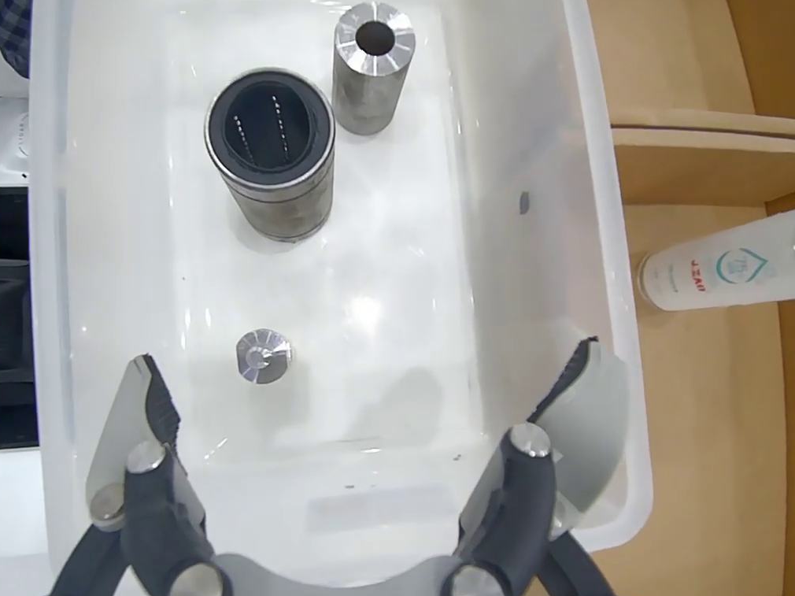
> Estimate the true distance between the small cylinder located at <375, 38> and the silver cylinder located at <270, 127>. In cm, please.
6.6
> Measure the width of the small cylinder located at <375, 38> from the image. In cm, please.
3.5
